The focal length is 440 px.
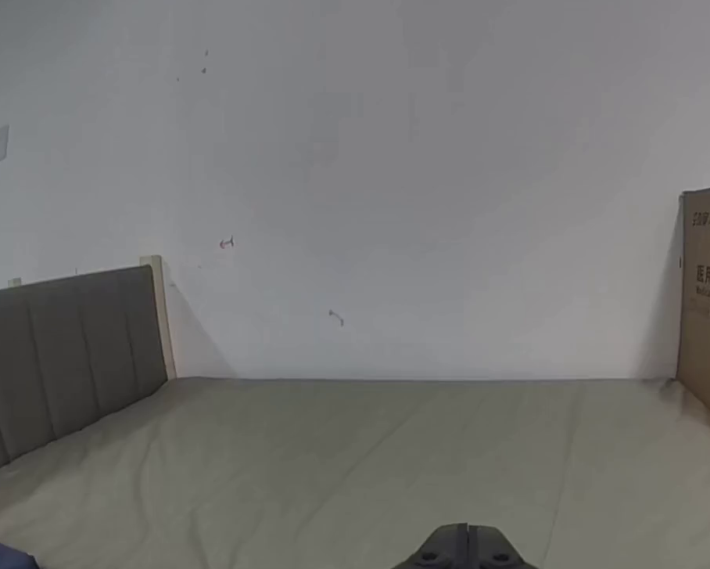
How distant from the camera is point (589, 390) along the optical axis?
91.9 centimetres

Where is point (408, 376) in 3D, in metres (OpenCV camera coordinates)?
(0.142, 0.247, 1.184)

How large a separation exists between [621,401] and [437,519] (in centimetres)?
57.1

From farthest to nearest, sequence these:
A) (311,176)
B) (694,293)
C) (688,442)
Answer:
(311,176), (694,293), (688,442)

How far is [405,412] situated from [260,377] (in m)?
0.579

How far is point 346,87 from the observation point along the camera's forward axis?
45.84 inches

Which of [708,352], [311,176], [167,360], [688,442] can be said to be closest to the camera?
[688,442]

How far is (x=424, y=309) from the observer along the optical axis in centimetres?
115.1

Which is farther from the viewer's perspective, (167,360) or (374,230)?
(167,360)

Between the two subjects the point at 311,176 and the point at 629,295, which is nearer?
the point at 629,295

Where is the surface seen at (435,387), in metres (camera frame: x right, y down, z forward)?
(0.192, 0.249, 1.053)

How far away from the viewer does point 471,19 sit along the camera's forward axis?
1.045 meters

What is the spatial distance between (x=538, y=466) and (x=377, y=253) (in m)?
0.707

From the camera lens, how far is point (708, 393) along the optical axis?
74.2 centimetres

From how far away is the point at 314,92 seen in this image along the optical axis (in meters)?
1.194

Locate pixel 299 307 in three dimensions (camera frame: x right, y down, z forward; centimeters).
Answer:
(-15.6, 6.3, 125.8)

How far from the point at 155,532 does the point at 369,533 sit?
0.303 metres

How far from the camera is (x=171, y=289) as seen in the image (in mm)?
1391

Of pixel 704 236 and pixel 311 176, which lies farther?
pixel 311 176

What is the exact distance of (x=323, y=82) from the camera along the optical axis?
118.4cm

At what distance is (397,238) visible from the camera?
1.158m

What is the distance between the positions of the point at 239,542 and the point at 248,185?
997mm

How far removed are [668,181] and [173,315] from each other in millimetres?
1496
